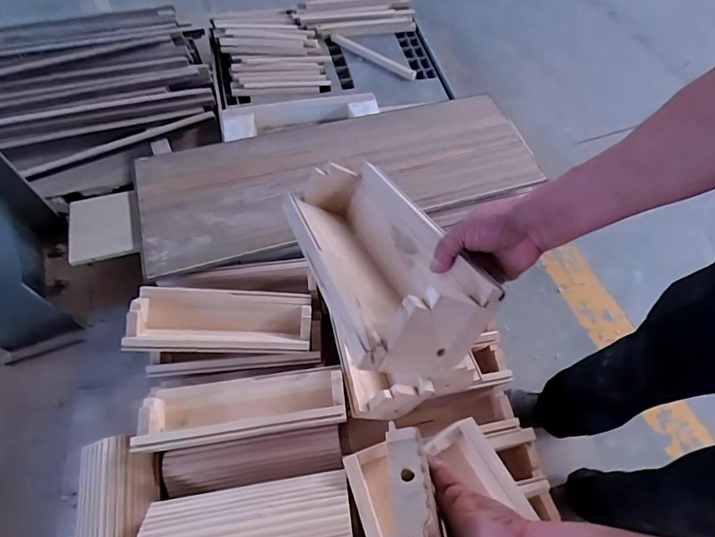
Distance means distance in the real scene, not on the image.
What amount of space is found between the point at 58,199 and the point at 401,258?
3.715 ft

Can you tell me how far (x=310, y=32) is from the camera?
1553mm

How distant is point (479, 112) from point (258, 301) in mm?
865

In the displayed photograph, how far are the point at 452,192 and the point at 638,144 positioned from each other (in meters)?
0.791

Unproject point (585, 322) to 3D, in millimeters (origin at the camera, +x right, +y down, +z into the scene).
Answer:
(666, 157, 1236)

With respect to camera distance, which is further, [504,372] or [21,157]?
[21,157]

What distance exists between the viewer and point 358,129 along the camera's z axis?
126.6cm

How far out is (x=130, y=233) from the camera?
3.463 ft

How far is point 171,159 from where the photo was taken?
45.55 inches

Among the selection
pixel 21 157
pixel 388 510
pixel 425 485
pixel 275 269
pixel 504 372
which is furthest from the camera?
pixel 21 157

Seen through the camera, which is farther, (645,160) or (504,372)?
(504,372)

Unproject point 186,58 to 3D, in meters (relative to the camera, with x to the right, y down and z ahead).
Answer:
(-0.491, -0.612, 1.340)

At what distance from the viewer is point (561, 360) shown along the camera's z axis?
46.61 inches

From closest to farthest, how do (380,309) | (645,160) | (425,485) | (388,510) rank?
1. (425,485)
2. (645,160)
3. (380,309)
4. (388,510)

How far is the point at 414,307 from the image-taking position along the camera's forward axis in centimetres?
39.7

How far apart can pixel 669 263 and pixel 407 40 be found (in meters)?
1.215

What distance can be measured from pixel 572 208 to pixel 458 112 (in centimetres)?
99.4

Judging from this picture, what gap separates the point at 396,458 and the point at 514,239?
0.250 m

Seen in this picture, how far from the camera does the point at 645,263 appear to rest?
49.25 inches

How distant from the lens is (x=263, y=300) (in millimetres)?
1028

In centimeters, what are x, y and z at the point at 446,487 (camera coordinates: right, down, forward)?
(6.7, 16.2, 32.3)

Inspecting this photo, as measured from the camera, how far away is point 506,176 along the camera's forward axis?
1193 mm

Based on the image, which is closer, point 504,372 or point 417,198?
point 504,372
